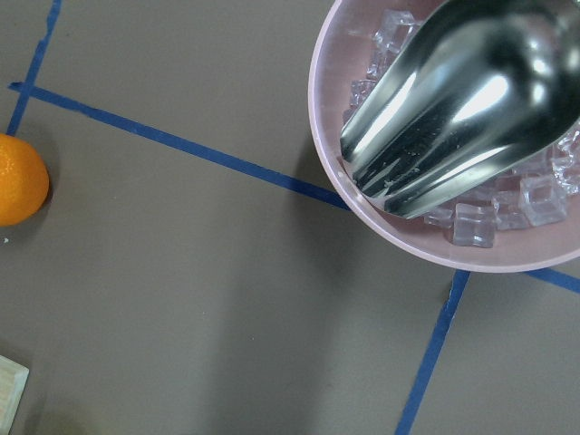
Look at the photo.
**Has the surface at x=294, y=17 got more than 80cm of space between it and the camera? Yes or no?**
no

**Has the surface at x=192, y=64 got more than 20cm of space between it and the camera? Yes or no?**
yes

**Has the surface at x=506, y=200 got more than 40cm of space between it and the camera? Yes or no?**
no

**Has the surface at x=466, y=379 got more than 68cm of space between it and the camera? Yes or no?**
no

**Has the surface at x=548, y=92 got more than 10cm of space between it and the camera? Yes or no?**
yes

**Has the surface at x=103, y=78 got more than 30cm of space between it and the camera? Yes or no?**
yes

